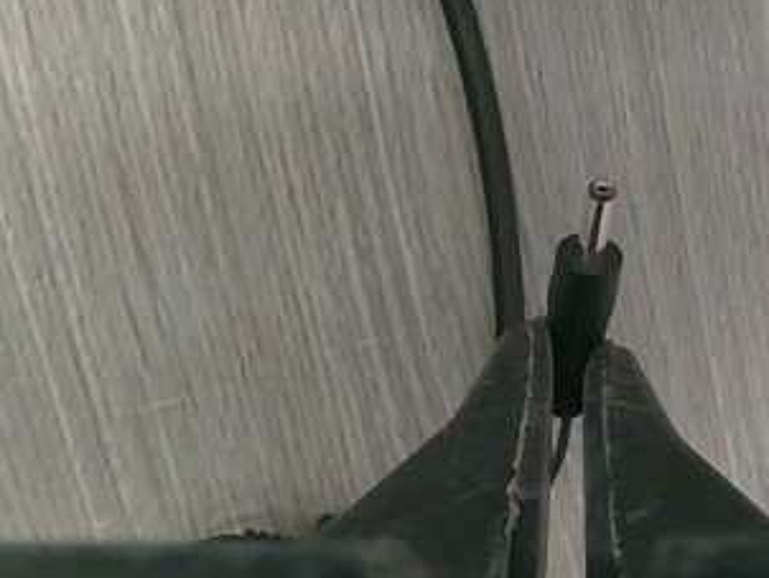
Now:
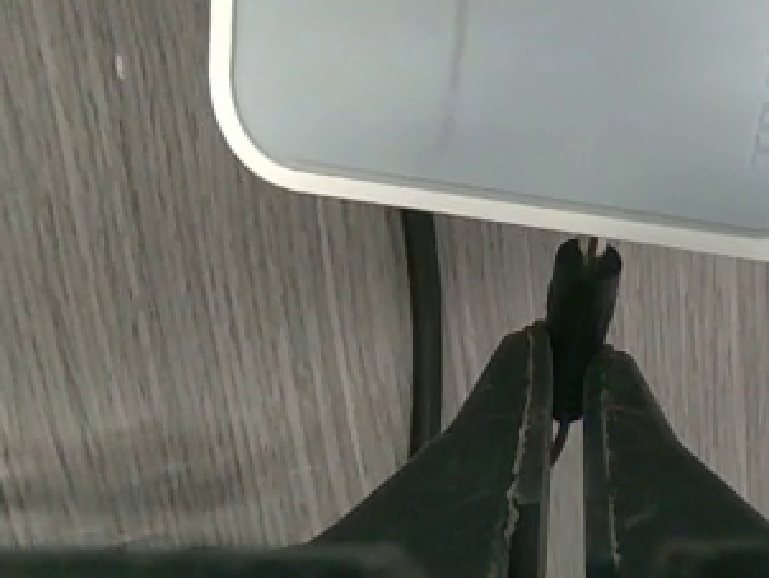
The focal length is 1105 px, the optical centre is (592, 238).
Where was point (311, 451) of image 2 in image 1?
[377, 323]
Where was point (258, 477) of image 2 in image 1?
[326, 349]
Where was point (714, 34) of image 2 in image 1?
out of view
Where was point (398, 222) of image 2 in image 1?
[443, 88]
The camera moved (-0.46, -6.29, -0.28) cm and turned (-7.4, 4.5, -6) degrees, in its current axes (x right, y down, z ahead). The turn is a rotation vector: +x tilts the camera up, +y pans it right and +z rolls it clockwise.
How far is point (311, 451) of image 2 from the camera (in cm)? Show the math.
In image 1: (377, 323)
Lens distortion: small
Without the rotation = (377, 323) rotated by (7.4, -4.5, 6) degrees = (285, 153)
Disparity in y = 153 - 451 = -298 px
Pixels from centre = 153 - 238 = -85 px
Depth = (focal length * move down - pixels from centre * move ahead) / disparity = (1105 * (-6.29) - (-85) * (-0.28)) / (-298) = (-6950.45 - 23.8) / (-298) = -6974.25 / (-298) = 23.4 cm
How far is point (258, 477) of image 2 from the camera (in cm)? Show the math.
In image 1: (326, 349)
Lens distortion: small
Without the rotation = (326, 349) rotated by (7.4, -4.5, 6) degrees = (230, 173)
Disparity in y = 173 - 477 = -304 px
Pixels from centre = 173 - 238 = -65 px
Depth = (focal length * move down - pixels from centre * move ahead) / disparity = (1105 * (-6.29) - (-65) * (-0.28)) / (-304) = (-6950.45 - 18.2) / (-304) = -6968.65 / (-304) = 22.9 cm
